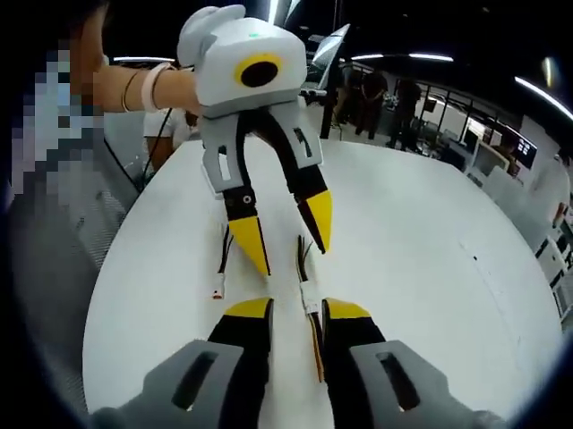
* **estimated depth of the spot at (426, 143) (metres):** 3.299
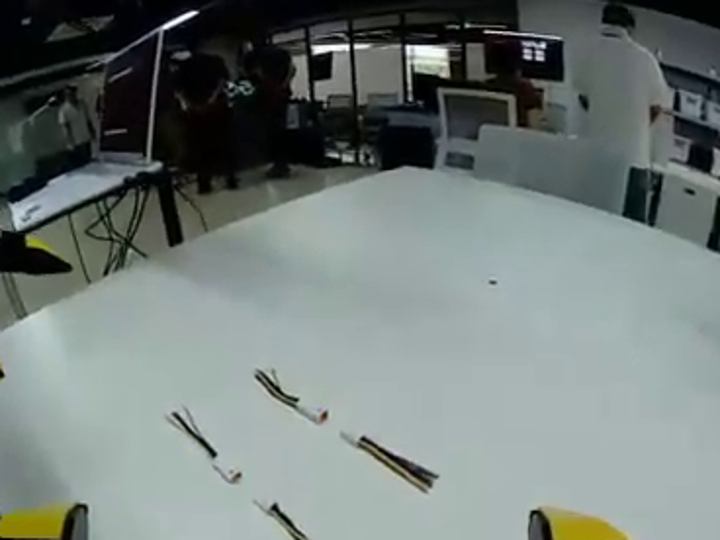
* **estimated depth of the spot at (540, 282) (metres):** 0.546
